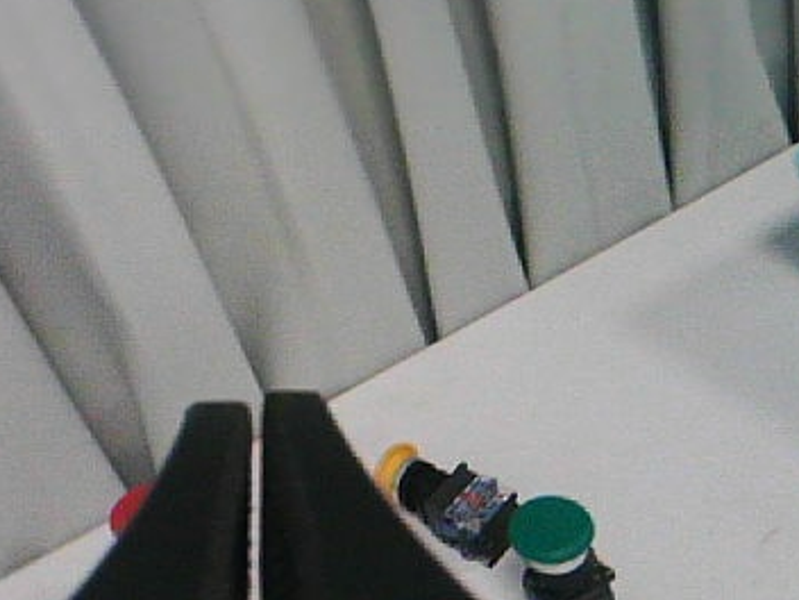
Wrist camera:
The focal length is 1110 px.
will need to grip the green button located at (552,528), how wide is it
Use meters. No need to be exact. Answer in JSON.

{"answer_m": 0.04}

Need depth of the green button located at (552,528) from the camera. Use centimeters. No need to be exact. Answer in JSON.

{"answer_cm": 50}

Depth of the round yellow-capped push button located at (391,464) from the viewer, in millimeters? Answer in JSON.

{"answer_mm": 625}

